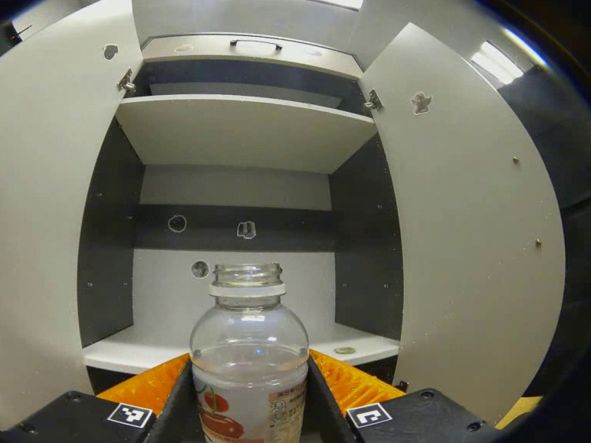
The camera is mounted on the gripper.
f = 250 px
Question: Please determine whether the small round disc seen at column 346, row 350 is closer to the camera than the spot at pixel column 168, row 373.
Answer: no

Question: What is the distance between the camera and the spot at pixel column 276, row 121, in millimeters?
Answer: From where the picture was taken, the spot at pixel column 276, row 121 is about 402mm away.

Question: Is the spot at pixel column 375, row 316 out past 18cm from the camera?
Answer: yes

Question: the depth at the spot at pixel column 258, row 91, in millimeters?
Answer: The camera sees the spot at pixel column 258, row 91 at a depth of 476mm.

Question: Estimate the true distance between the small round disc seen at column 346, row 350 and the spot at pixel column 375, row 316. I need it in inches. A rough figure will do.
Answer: Straight-line distance, the small round disc seen at column 346, row 350 to the spot at pixel column 375, row 316: 4in.

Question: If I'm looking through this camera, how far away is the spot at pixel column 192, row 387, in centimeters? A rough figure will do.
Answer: The estimated depth of the spot at pixel column 192, row 387 from the camera is 9cm.

